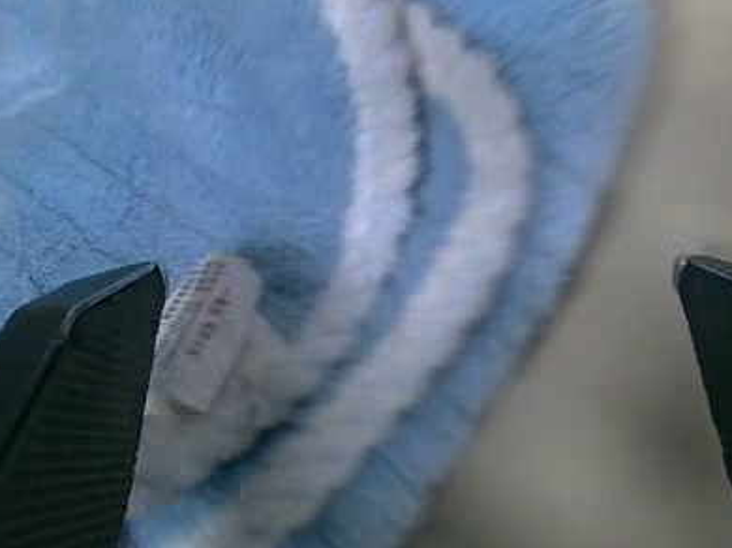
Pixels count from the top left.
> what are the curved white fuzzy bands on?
they're on a piece of fuzzy blue fabric.
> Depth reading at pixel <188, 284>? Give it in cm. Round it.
11 cm
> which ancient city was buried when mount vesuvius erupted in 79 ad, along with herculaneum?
pompeii
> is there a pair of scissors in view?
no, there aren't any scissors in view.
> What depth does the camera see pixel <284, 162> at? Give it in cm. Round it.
12 cm
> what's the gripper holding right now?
nothing, its jaws are open
